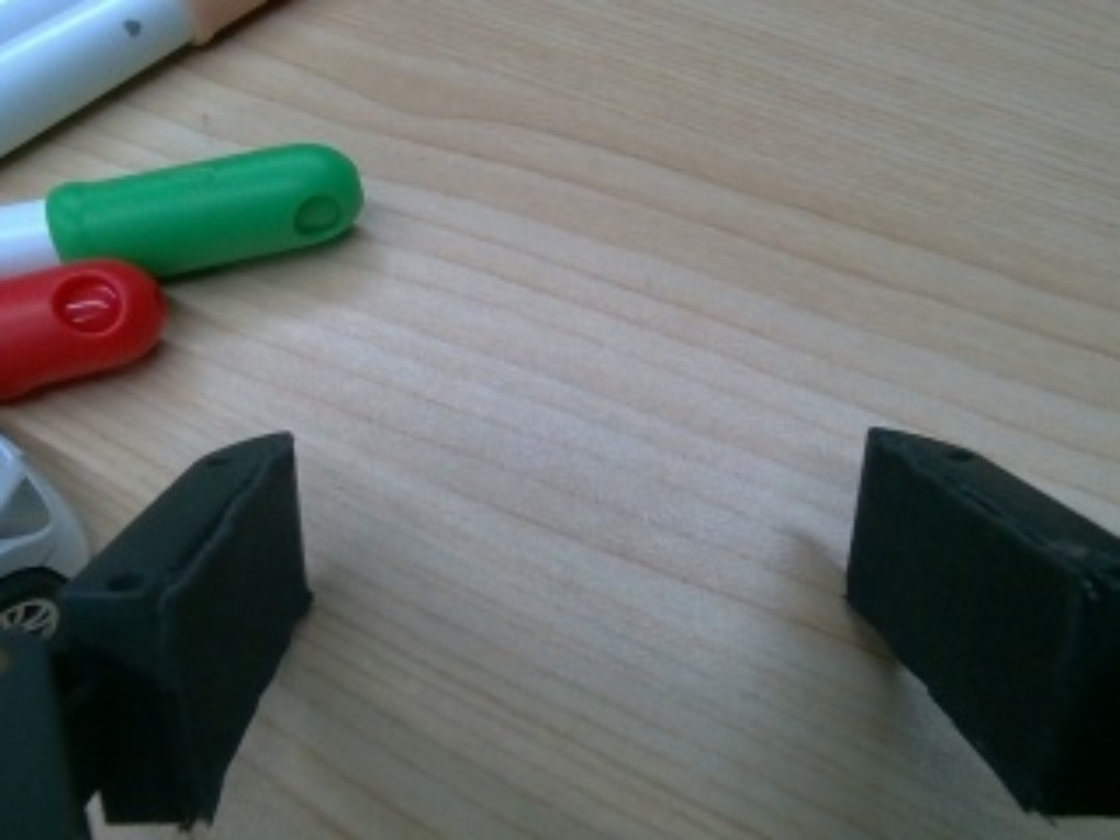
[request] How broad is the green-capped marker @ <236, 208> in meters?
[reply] 0.016 meters.
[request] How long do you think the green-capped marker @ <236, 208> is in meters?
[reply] 0.047 meters.
